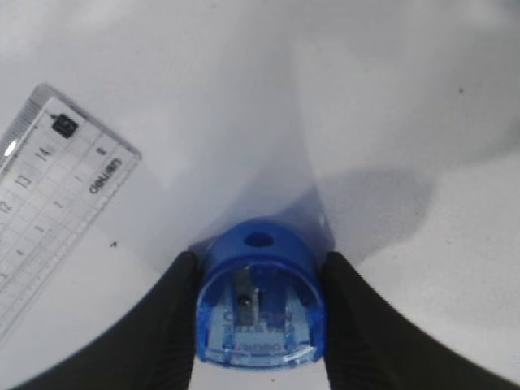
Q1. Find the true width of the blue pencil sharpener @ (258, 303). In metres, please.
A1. 0.032

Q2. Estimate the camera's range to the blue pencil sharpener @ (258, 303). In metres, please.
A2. 0.103

